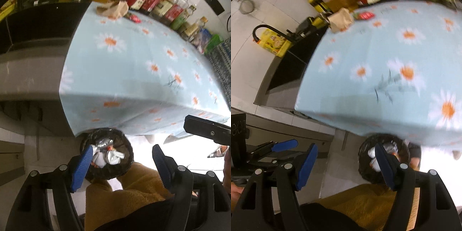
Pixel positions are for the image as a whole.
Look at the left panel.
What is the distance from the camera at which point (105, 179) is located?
0.418m

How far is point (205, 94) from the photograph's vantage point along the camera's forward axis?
27.3 centimetres

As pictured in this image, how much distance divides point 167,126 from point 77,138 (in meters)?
0.742

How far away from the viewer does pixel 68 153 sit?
842 mm

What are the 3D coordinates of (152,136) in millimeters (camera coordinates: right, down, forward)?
(399, 223, 1137)

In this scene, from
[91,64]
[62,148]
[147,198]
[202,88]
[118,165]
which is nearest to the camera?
[91,64]

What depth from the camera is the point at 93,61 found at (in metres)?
0.153

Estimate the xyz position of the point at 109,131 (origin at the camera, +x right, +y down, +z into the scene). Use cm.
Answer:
(-2.8, 7.5, 52.1)

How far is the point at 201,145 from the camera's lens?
4.744ft

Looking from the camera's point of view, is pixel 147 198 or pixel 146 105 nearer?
pixel 146 105

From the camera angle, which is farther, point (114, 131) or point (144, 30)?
point (114, 131)

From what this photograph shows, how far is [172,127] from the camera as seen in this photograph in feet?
1.585

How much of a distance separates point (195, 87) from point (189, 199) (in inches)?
12.13

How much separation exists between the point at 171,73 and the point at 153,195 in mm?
321

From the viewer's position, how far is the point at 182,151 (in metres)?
1.280

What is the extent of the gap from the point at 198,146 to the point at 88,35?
2.022m

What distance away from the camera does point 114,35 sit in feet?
0.625
